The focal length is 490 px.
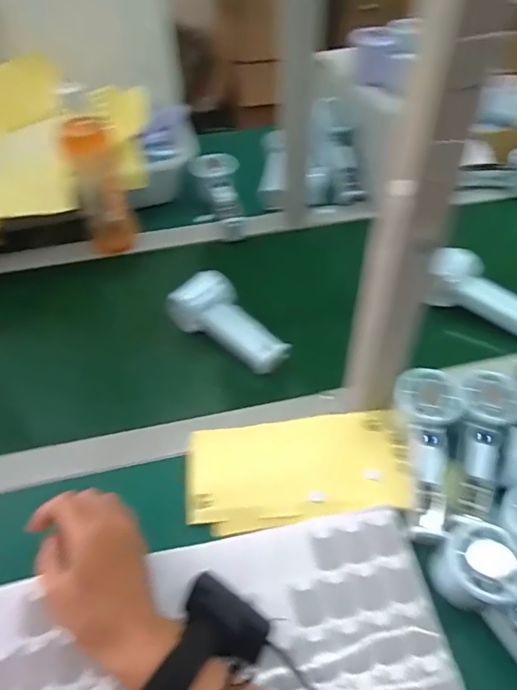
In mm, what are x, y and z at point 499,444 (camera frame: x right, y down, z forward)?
(221, 91, 444)

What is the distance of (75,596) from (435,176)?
1.215 feet

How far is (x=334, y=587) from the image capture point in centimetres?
40.2

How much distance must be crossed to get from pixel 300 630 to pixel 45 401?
1.700ft

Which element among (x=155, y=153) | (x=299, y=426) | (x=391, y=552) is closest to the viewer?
(x=391, y=552)

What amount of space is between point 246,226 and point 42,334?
0.339 m

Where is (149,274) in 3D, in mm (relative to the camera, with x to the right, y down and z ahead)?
(-179, -115, 800)

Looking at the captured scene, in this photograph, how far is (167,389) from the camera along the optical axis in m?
0.911

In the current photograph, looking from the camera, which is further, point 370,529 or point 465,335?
point 465,335

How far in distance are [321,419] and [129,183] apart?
1.364 feet

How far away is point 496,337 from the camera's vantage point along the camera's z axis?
24.05 inches

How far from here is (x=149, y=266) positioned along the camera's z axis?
2.591 ft

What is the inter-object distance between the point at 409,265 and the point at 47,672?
0.406 m

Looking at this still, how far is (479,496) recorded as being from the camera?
16.93 inches

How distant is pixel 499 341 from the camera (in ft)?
1.993

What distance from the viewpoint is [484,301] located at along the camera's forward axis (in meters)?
0.592

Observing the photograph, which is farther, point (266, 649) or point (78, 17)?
point (78, 17)

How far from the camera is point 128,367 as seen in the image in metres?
0.848

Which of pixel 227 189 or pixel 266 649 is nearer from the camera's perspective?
pixel 266 649

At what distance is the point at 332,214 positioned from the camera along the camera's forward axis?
75.5cm

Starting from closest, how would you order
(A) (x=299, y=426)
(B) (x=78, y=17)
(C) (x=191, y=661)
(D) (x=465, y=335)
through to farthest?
(C) (x=191, y=661), (A) (x=299, y=426), (D) (x=465, y=335), (B) (x=78, y=17)

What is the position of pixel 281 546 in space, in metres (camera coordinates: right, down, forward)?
(0.020, 0.176, 0.427)

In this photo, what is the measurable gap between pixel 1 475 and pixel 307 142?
0.591 meters
